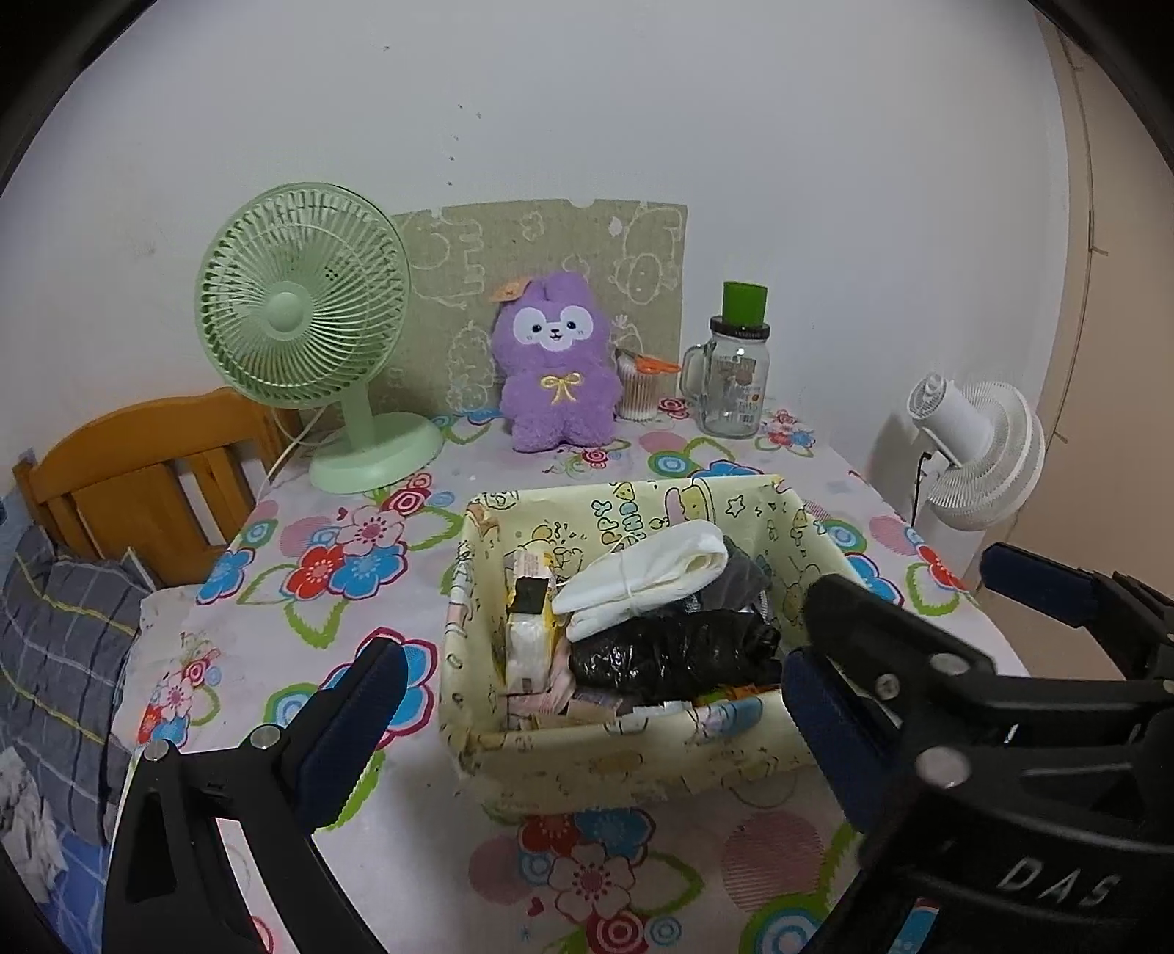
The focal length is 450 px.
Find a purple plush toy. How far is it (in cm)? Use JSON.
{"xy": [560, 392], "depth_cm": 47.3}
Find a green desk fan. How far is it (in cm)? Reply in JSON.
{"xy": [303, 279], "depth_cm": 27.4}
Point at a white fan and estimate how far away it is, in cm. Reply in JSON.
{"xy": [972, 442], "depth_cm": 54.4}
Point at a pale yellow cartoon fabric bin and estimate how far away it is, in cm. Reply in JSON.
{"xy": [633, 759], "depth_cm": 14.6}
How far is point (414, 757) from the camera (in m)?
0.215
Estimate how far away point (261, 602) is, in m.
0.302
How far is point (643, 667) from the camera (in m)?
0.208
